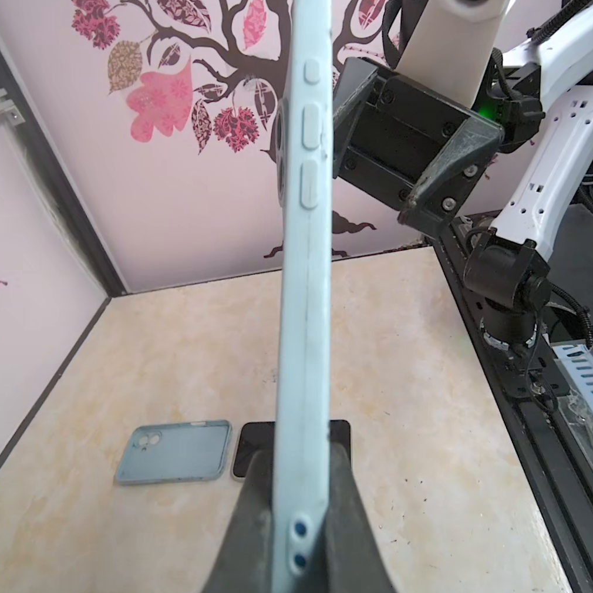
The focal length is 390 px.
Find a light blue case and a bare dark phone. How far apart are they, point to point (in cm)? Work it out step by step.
Light blue case: pixel (170, 452), depth ≈ 53.8 cm
Bare dark phone: pixel (256, 437), depth ≈ 51.7 cm
Gap in the image plane ≈ 12.3 cm
Depth gap = 53.8 − 51.7 = 2.1 cm
Total distance = √(gap in the image plane² + depth gap²) = √(12.3² + 2.1²) = 12.5 cm
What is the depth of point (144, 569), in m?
0.428
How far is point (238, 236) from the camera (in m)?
0.882
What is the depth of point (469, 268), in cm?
49.8
